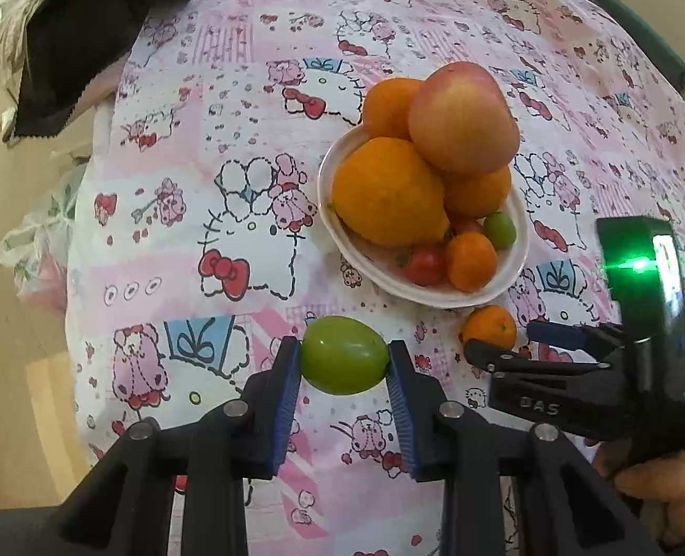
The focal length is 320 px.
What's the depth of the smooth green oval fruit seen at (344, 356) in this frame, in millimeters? 108 millimeters
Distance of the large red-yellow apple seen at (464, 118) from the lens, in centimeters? 16.5 centimeters
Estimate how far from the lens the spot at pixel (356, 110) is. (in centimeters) 31.6 centimeters
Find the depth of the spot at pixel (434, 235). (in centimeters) 23.9 centimeters
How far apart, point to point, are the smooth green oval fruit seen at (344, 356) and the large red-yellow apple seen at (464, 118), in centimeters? 15.2 centimeters
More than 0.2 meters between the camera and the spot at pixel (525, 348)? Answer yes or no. Yes
